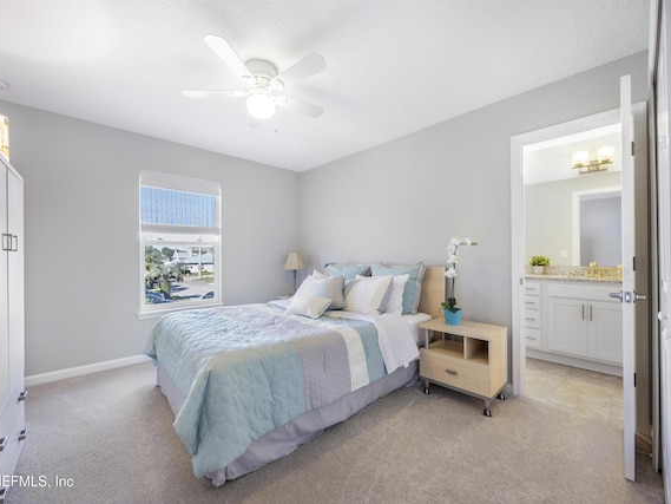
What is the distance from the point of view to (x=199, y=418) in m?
1.47

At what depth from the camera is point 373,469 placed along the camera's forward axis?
1.67 metres

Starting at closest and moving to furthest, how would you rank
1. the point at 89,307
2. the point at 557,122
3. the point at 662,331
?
the point at 662,331
the point at 557,122
the point at 89,307

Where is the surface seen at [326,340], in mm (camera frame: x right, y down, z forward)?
(-73, 623, 2034)

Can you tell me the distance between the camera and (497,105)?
9.00 ft

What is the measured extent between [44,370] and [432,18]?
433 centimetres

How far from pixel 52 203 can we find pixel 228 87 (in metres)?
2.13

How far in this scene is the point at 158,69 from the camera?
2.10 meters

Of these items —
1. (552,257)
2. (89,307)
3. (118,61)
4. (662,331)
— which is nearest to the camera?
(662,331)

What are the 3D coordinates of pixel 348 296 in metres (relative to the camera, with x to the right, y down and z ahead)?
(0.12, 0.46, 2.98)

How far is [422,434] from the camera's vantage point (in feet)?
6.57

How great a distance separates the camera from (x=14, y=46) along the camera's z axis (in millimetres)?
1819

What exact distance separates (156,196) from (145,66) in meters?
1.71

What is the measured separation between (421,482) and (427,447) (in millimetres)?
305

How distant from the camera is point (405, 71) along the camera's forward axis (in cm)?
222

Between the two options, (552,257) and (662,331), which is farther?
(552,257)

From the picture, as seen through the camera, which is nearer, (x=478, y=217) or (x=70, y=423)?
(x=70, y=423)

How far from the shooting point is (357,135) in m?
3.41

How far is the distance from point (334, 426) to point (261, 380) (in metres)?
0.81

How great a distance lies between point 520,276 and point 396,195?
5.09 feet

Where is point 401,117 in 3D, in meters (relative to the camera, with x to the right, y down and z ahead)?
(0.66, -1.37, 2.99)

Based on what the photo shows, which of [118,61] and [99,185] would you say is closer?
[118,61]

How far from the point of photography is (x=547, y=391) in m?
2.69
